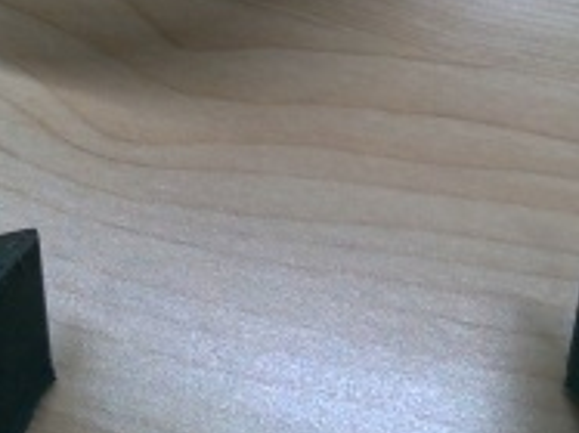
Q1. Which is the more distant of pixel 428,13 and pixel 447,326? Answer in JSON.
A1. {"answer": "pixel 428,13"}

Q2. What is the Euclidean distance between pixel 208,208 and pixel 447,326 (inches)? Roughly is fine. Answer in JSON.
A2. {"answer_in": 2}

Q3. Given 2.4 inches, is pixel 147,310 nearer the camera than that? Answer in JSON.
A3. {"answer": false}

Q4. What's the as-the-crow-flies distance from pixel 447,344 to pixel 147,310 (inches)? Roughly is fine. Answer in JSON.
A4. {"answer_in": 2}

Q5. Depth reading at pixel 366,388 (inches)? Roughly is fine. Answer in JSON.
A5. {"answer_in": 4}

